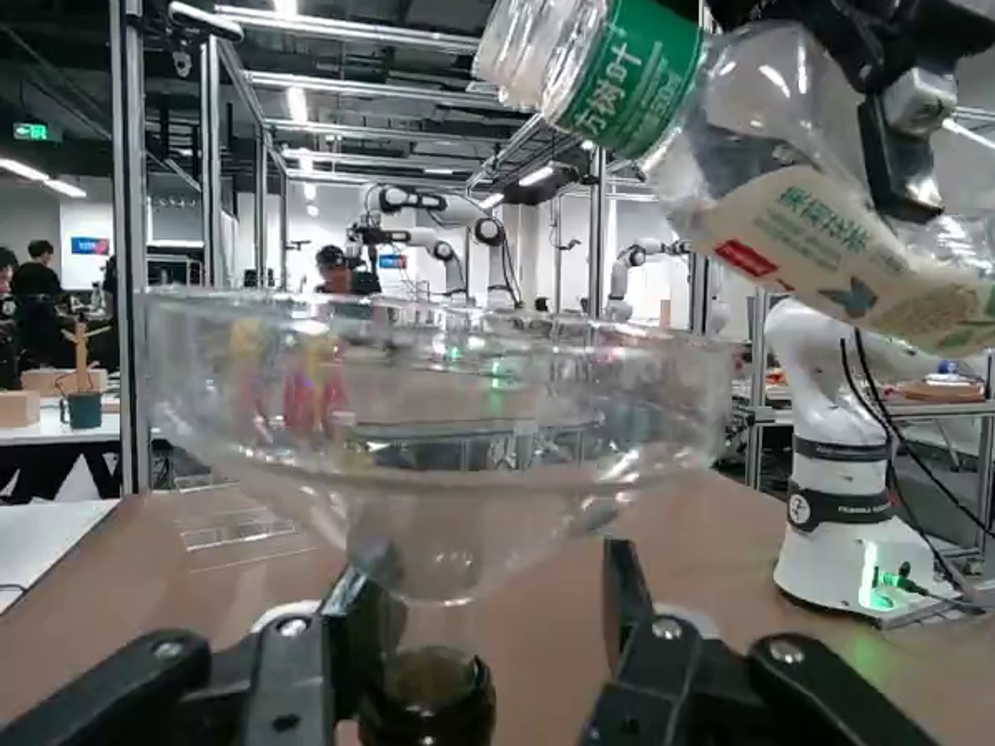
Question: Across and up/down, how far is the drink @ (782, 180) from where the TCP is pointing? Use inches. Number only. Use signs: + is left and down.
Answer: [-3.1, -3.8]

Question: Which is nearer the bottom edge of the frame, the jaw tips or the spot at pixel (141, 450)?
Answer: the jaw tips

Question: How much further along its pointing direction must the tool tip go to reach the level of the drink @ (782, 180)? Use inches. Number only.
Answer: 1.7

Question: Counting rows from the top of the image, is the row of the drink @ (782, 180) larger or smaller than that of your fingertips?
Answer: smaller

